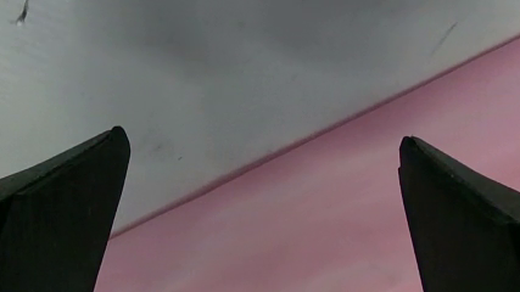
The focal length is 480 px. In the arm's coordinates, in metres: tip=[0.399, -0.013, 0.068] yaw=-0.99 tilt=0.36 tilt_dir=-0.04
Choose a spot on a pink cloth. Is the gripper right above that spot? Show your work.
Pink cloth: pixel (286, 267)
Spot straight below the gripper: (239, 60)
Error right in the picture ≈ 0.023 m
Error up in the picture ≈ -0.150 m
Picture right, in the arm's axes = (cos(yaw), sin(yaw)) = (cos(-0.99), sin(-0.99)) = (0.549, -0.836)
Picture up, in the arm's axes = (-sin(yaw), cos(yaw)) = (0.836, 0.549)
Move = error right * picture right + error up * picture up = 0.023 * (0.549, -0.836) + (-0.150) * (0.836, 0.549) = (-0.113, -0.102) m
New position = tip + move = (0.399, -0.013) + (-0.113, -0.102) = (0.286, -0.115) m
Distance to move = sqrt((-0.113)^2 + (-0.102)^2) = 0.152 m
Lined up (within 0.02 m)? 0.152 >= 0.02, so no
